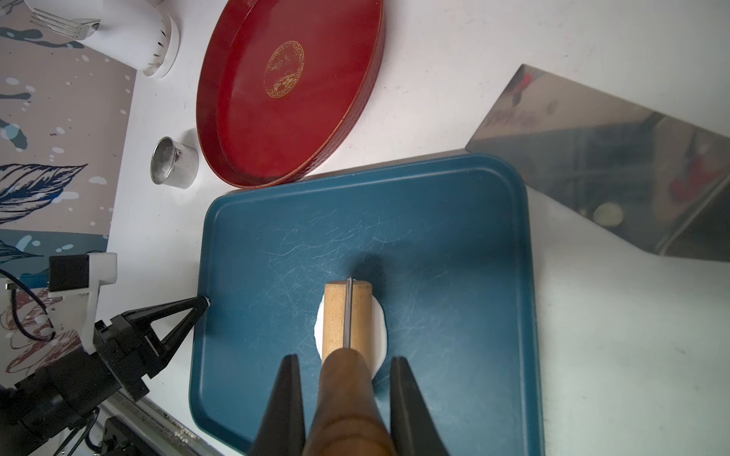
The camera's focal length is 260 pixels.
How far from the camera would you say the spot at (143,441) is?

386 mm.

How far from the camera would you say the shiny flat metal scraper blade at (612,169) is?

166 mm.

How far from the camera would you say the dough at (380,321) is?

212 mm.

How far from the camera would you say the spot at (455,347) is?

194 mm.

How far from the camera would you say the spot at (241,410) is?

290 mm.

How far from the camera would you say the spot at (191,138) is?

423 mm.

